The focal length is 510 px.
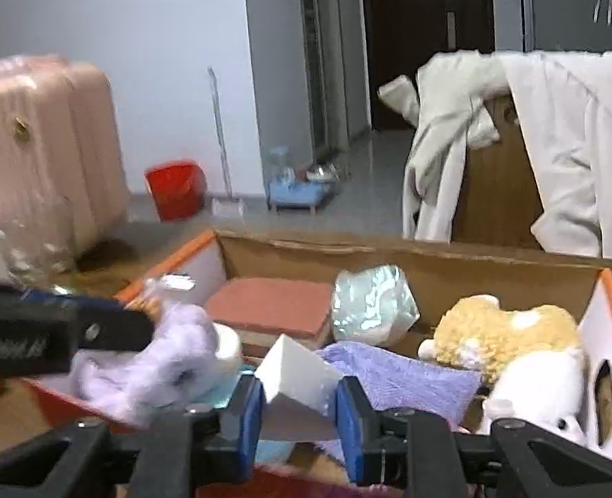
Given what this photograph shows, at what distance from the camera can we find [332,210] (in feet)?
9.397

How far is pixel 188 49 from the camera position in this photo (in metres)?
2.682

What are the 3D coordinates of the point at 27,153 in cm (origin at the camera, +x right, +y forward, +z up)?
(-30.7, 49.7, 10.8)

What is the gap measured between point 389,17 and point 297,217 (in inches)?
99.79

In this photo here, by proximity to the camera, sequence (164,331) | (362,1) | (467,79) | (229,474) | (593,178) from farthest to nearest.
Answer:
(362,1) → (467,79) → (593,178) → (164,331) → (229,474)

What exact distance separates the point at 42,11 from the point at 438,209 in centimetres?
319.8

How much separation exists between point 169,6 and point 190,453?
117.60 inches

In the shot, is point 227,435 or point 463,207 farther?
point 463,207

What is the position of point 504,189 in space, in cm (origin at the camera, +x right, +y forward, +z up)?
(40.1, 97.4, 12.2)

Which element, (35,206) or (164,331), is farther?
(35,206)

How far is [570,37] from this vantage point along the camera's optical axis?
2.349 meters

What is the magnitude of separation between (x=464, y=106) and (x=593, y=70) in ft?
0.917

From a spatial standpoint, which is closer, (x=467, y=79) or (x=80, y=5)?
(x=467, y=79)

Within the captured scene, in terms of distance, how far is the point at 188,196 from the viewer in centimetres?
286.4

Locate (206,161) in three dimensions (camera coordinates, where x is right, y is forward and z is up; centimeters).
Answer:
(-58.4, 294.8, 51.7)

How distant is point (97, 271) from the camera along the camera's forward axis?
559 millimetres

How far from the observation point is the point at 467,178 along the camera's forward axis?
99.6 cm

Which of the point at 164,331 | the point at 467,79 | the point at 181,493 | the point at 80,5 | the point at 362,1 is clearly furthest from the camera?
the point at 362,1

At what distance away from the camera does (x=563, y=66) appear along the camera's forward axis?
2.870ft

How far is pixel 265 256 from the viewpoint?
1.415 feet

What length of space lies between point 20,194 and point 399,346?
44.2cm

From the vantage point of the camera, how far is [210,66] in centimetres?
268.8

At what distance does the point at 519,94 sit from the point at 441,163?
0.709 feet
